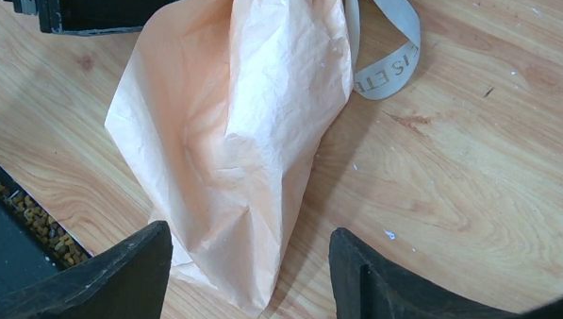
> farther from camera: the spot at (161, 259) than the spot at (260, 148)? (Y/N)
N.
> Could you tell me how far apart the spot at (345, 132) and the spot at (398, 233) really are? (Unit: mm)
71
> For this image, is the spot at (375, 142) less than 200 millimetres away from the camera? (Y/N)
N.
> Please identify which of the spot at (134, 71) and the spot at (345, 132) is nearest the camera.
spot at (134, 71)
